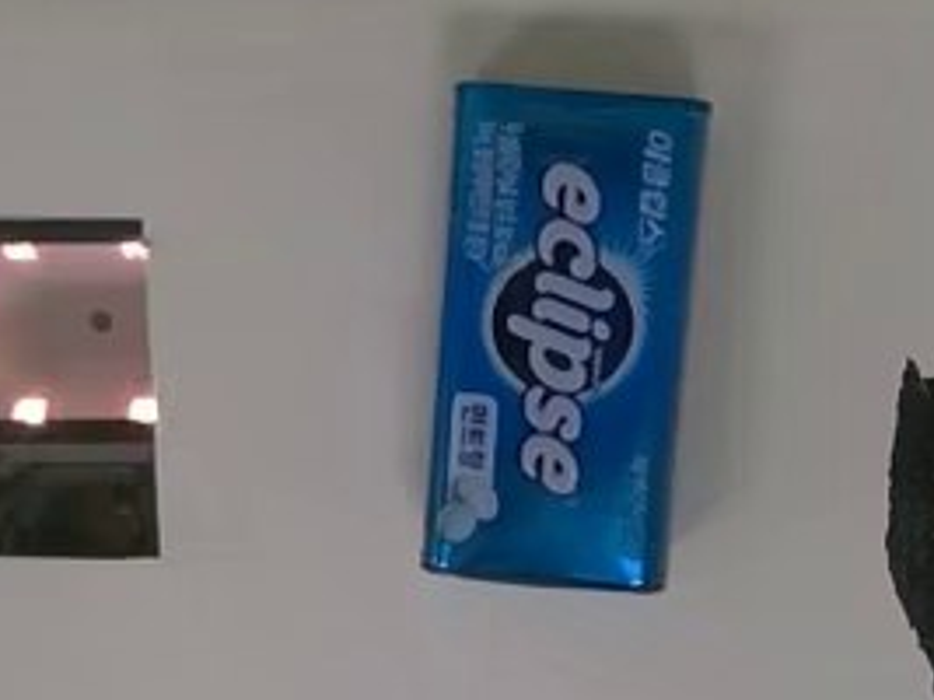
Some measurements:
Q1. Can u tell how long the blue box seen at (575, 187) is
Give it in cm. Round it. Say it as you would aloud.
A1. Eight centimetres.

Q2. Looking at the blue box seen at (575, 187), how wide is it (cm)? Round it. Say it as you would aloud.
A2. Four centimetres.

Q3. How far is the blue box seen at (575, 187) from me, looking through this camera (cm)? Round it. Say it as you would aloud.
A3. Twenty-one centimetres.

